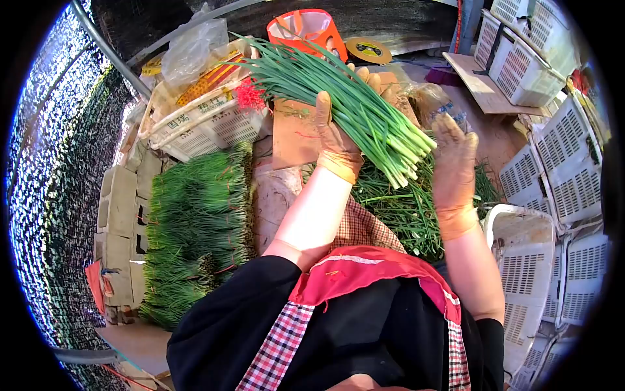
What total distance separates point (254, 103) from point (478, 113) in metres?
1.28

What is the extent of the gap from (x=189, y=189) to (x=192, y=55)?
0.72 metres

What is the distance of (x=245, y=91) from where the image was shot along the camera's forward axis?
2.030ft

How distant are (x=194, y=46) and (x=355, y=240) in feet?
3.58

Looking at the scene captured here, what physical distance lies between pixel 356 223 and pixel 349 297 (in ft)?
0.93

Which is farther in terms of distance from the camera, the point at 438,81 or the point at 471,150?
the point at 438,81

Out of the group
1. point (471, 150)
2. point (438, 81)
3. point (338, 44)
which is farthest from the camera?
point (438, 81)

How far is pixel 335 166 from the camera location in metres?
0.29

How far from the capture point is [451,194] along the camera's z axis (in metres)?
0.22

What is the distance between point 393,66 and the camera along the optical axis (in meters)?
1.11

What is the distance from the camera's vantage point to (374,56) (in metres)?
0.77

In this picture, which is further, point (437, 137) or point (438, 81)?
point (438, 81)

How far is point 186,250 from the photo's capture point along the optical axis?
2.835 feet

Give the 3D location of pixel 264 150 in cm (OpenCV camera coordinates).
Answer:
(-26.2, -21.5, 105.8)

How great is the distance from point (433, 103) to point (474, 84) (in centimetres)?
28.0

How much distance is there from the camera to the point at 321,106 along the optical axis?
24.4 centimetres

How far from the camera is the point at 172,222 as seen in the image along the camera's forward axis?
0.90m

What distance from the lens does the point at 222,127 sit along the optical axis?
0.85m

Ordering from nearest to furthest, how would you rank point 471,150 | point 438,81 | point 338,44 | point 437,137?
1. point 471,150
2. point 437,137
3. point 338,44
4. point 438,81

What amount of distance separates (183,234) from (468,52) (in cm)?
211.3

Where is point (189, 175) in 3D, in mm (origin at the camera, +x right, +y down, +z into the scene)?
(-711, -82, 998)

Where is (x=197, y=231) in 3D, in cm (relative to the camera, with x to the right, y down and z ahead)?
(-57.5, 20.7, 86.6)
